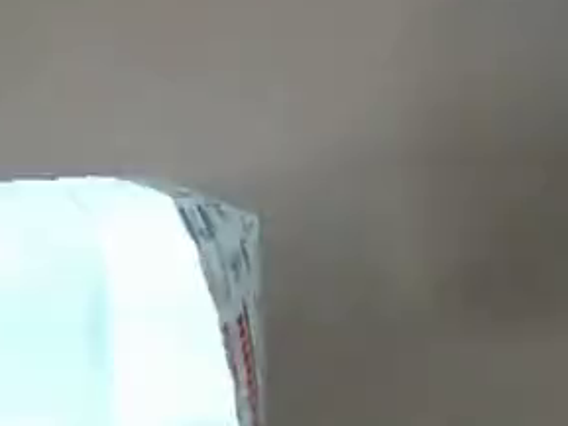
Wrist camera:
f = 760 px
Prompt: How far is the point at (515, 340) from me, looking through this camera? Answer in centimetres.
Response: Roughly 29.1 cm from the viewpoint.

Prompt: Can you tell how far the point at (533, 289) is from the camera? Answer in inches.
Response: Around 11.2 in.

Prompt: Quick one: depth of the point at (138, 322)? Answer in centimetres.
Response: Looks like 16.8 cm.

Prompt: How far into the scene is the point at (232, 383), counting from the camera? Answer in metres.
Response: Depth: 0.158 m.

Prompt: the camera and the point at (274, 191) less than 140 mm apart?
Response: Nope

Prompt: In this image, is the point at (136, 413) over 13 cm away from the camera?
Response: Yep

